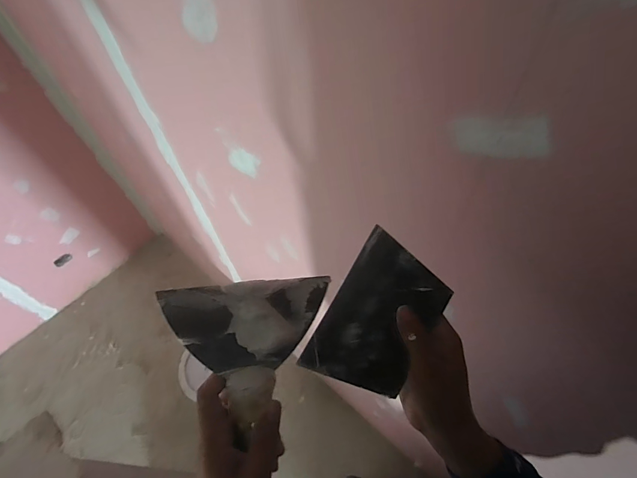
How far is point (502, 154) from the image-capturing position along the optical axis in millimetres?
286

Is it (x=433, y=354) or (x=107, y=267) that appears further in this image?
(x=107, y=267)

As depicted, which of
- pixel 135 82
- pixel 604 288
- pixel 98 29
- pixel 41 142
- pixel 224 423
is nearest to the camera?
pixel 224 423

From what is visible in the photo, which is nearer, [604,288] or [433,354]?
[433,354]

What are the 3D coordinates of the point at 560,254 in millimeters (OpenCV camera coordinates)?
(284, 19, 404)

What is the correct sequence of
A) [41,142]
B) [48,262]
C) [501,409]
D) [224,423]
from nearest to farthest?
1. [224,423]
2. [501,409]
3. [41,142]
4. [48,262]

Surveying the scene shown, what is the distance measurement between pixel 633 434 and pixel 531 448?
197 mm

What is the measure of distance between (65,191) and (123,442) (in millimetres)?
1355

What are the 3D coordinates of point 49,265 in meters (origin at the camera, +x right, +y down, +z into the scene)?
(-1.531, 0.149, 1.955)

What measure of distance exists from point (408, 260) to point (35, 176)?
208.8cm

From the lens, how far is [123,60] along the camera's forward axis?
2.525 feet

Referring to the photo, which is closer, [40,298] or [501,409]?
[501,409]

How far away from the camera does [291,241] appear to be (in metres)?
0.776

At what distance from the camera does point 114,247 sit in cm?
223.2

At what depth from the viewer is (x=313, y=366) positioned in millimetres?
317

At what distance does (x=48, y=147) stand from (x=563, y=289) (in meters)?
2.137

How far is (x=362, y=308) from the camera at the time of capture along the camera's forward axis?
325mm

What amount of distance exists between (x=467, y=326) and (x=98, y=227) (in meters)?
2.202

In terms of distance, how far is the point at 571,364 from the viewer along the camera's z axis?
1.498 feet

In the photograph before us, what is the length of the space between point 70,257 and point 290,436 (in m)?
1.629

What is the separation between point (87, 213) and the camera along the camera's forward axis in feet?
6.599

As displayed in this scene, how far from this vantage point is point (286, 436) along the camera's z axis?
1636 millimetres

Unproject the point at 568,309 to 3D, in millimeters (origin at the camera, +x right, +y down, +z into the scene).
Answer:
(310, 87, 426)
